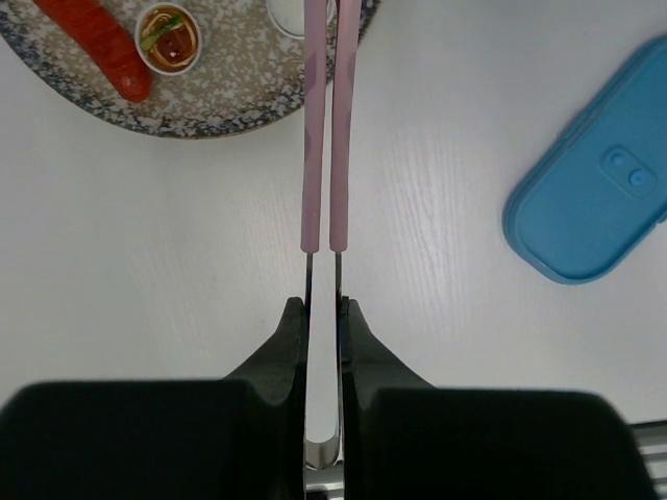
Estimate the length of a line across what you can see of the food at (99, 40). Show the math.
Actual span ≈ 2.7 cm
Opposite edges: (87, 52), (117, 24)
Apparent span = √((117 - 87)² + (52 - 24)²) = 41 px
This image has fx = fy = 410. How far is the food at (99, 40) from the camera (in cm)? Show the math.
Depth = focal length × actual span / apparent span = 410 × 2.7 / 41 = 27.0 cm
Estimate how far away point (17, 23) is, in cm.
26.7
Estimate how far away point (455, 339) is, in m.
0.344
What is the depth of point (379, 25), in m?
0.276
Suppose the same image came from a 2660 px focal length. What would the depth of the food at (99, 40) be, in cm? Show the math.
Depth = focal length × actual span / apparent span = 2660 × 2.7 / 41 = 175.2 cm
